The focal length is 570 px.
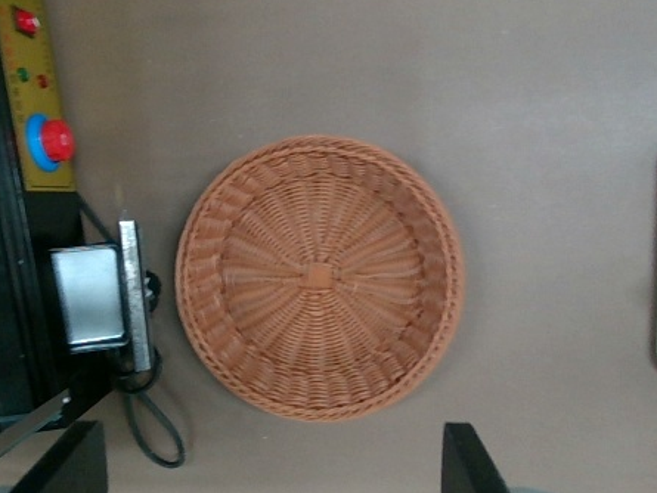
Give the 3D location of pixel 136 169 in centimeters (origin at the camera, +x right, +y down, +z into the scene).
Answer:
(-21.3, -8.6, 63.4)

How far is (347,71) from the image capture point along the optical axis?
0.61m

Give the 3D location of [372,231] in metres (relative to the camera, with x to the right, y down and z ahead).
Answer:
(0.047, -0.016, 0.613)

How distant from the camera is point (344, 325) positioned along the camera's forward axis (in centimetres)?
62.5

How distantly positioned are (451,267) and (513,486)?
0.28 m

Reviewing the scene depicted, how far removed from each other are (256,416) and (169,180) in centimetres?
28.5

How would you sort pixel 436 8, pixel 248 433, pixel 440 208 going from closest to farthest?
pixel 440 208
pixel 436 8
pixel 248 433

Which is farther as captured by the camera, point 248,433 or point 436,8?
point 248,433

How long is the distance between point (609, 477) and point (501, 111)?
426 millimetres

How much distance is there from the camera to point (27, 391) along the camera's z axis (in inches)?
20.52

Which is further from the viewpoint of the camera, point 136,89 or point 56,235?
point 136,89

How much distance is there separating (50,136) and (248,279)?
0.803ft

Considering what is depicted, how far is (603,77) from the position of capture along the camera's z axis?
1.985 ft

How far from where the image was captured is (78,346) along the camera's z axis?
0.59 meters

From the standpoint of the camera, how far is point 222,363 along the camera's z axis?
59.7 centimetres

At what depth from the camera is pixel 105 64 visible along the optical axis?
0.62 meters

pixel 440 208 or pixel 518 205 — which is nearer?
pixel 440 208

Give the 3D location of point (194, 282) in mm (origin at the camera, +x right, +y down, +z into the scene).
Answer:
(-140, 38, 597)

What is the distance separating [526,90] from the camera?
60.9 centimetres

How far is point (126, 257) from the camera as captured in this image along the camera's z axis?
1.839ft

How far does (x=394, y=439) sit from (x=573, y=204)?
32.6cm

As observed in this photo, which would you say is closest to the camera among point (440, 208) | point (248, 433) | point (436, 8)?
point (440, 208)

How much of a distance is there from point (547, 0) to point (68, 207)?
0.55m
